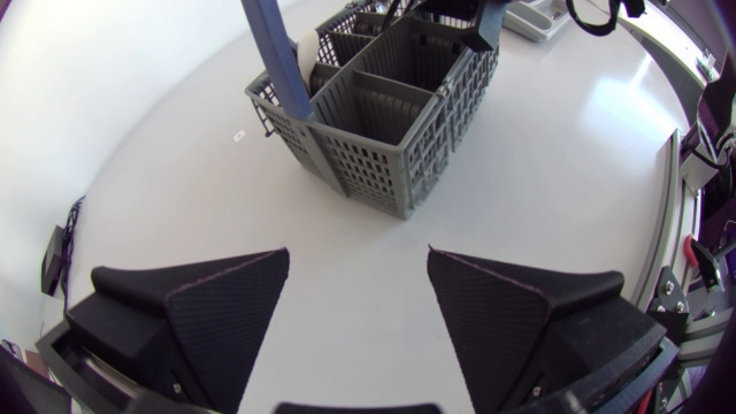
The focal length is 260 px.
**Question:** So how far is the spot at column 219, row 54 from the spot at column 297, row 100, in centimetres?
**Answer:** Looks like 55.9 centimetres.

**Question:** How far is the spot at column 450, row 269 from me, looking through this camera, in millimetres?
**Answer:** The camera is 84 millimetres from the spot at column 450, row 269.

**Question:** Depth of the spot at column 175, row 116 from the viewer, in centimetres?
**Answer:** It's roughly 44.0 centimetres from the lens.

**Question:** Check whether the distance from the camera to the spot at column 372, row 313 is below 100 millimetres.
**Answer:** No

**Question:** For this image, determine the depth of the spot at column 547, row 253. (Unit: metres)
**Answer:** Roughly 0.191 metres.

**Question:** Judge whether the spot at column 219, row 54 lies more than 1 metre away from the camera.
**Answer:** No

